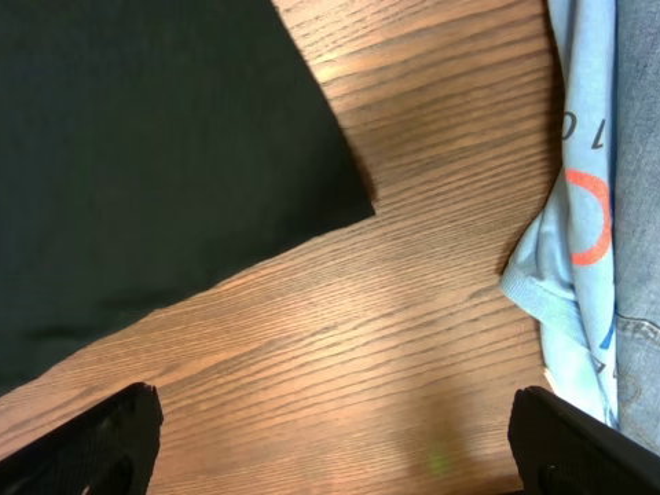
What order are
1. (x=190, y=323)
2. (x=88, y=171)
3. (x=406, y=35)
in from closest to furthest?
1. (x=406, y=35)
2. (x=88, y=171)
3. (x=190, y=323)

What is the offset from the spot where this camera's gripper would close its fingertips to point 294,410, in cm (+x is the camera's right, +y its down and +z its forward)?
(-2.8, 9.3, 25.5)

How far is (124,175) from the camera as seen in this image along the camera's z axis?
0.903ft

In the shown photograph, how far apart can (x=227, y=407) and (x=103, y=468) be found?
296 millimetres

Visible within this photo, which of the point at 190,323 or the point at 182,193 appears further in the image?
the point at 190,323

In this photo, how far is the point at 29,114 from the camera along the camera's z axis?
10.38 inches

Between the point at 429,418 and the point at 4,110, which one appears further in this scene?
the point at 429,418

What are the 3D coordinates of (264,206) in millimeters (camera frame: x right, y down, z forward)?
(-40, -25, 277)

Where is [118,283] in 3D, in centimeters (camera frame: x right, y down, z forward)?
(-14.7, 2.5, 31.1)

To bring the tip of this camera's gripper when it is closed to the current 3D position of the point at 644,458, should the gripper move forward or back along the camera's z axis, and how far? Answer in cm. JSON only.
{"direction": "back", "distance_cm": 3.3}

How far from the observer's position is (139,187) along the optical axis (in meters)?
0.28

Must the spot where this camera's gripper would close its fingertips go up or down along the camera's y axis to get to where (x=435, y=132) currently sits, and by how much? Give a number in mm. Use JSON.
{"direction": "up", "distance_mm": 99}

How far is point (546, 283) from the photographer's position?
259mm

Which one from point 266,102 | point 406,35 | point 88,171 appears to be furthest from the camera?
point 88,171

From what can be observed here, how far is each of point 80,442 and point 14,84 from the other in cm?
26.8

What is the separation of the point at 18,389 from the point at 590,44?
0.46 m

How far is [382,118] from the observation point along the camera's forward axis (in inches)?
9.78

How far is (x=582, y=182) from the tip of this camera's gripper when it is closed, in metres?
0.18

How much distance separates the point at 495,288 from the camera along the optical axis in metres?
0.29

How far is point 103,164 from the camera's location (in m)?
0.27

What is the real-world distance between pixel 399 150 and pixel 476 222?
0.07 m

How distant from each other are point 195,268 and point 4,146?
0.449 feet

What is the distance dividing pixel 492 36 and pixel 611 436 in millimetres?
213

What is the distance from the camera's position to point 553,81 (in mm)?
232

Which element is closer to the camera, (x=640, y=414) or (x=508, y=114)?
(x=508, y=114)

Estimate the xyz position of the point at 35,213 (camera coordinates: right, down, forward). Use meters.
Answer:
(-0.193, -0.022, 0.292)

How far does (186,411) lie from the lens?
36.0 centimetres
